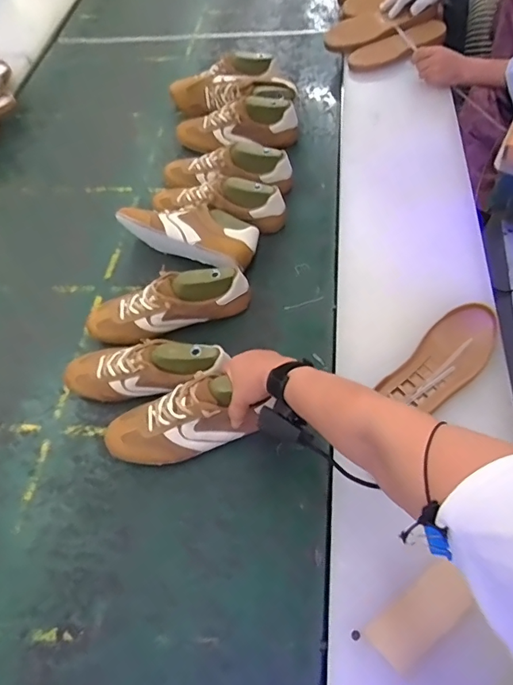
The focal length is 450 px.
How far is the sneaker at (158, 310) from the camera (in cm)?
75.3
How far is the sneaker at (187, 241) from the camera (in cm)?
84.7
